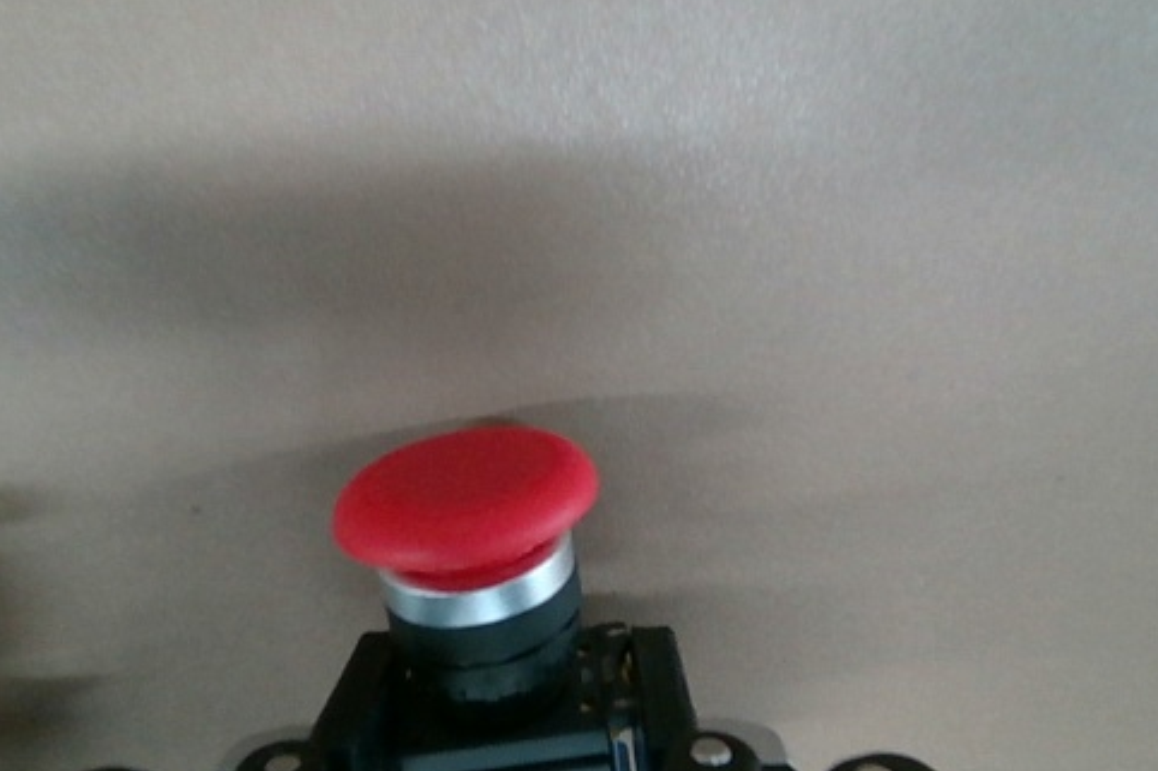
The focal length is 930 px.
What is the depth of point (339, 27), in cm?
15.0
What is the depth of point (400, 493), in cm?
14.7
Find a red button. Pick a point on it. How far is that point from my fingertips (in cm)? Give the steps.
Where the fingertips would meet: pixel (516, 678), depth: about 16.4 cm
Red button: pixel (462, 510), depth: about 14.1 cm
Ahead = object depth - fingertip depth = 14.1 - 16.4 = -2.3 cm
Right of the fingertips: about -0.7 cm
Down from the fingertips: about -3.4 cm
Total distance = sqrt(ahead^2 + right^2 + down^2) = sqrt((-2.3)^2 + (-0.7)^2 + (-3.4)^2) = 4.2 cm
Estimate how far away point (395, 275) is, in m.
0.159
